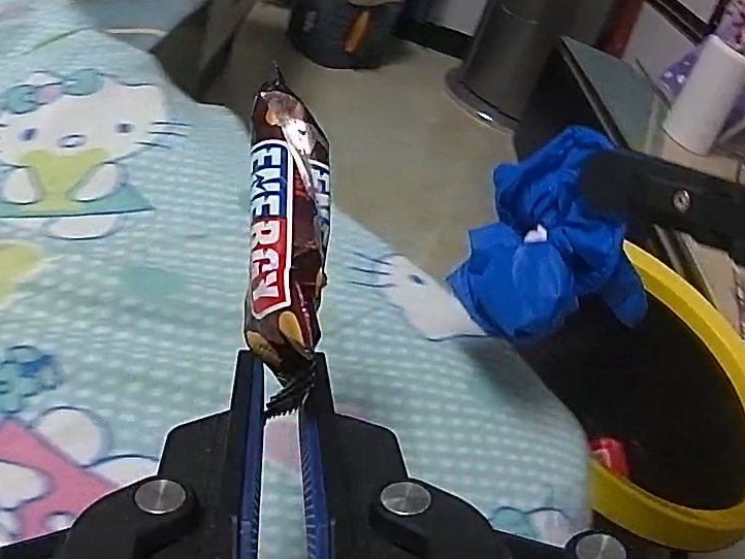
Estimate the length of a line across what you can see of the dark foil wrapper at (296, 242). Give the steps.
Physical size ≈ 1.5 cm
Opposite edges: (249, 241), (327, 244)
Size in pixels = √((327 - 249)² + (244 - 241)²) = 78 px
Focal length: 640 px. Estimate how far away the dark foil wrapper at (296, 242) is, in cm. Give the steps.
Distance from the camera = focal length · physical size / size in pixels = 640 · 1.5 / 78 = 12.3 cm
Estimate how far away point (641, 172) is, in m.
0.16
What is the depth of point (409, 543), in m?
0.07
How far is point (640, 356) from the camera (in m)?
0.46
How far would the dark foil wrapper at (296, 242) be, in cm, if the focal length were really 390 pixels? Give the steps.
Distance from the camera = focal length · physical size / size in pixels = 390 · 1.5 / 78 = 7.5 cm
